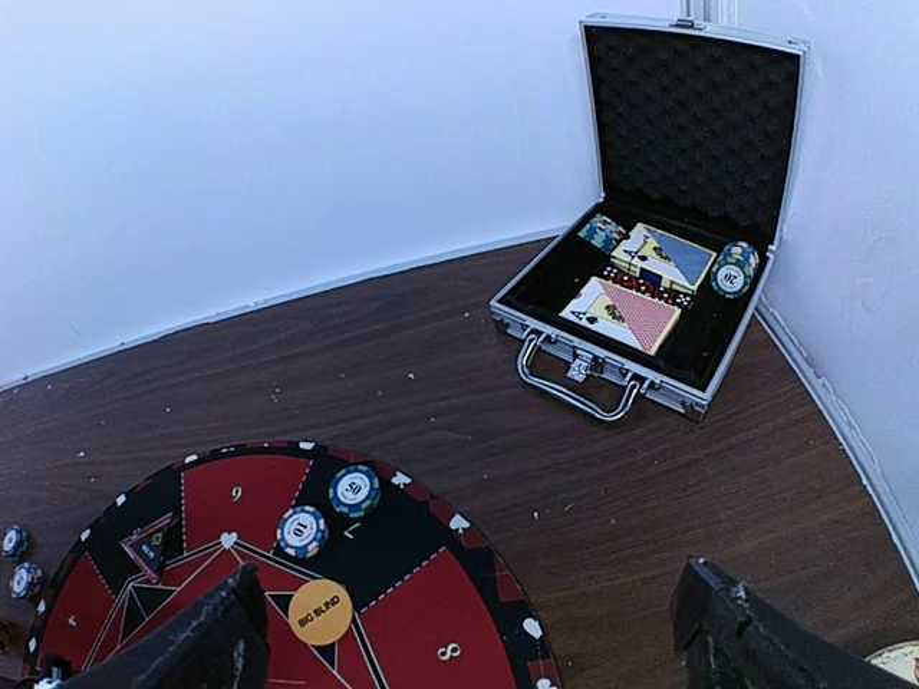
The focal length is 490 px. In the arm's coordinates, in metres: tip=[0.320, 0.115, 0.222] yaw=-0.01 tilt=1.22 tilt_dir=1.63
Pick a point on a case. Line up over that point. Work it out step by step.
Case: pixel (694, 99)
Spot straight below the gripper: (542, 684)
Gap right in the image ≈ 0.199 m
Gap up in the image ≈ 0.388 m
Image right, in the arm's axes = (cos(yaw), sin(yaw)) = (cos(-0.01), sin(-0.01)) = (1.000, -0.010)
Image up, in the arm's axes = (-sin(yaw), cos(yaw)) = (0.010, 1.000)
Move = gap right × image right + gap up × image up = 0.199 × (1.000, -0.010) + 0.388 × (0.010, 1.000) = (0.203, 0.386) m
Target = tip + move = (0.320, 0.115) + (0.203, 0.386) = (0.523, 0.501) m
Distance to move = √(0.203² + 0.386²) = 0.436 m
Lined up before the move (within 0.02 m)? 0.436 ≥ 0.02, so no
